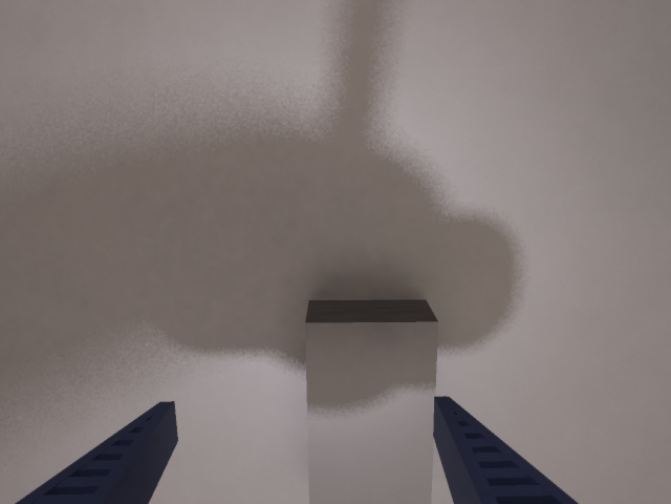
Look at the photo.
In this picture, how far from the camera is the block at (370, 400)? around 180 mm
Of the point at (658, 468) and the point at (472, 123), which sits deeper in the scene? the point at (658, 468)
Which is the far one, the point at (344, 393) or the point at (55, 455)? the point at (55, 455)
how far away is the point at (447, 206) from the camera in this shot around 189 mm
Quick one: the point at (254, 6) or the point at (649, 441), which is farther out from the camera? the point at (649, 441)
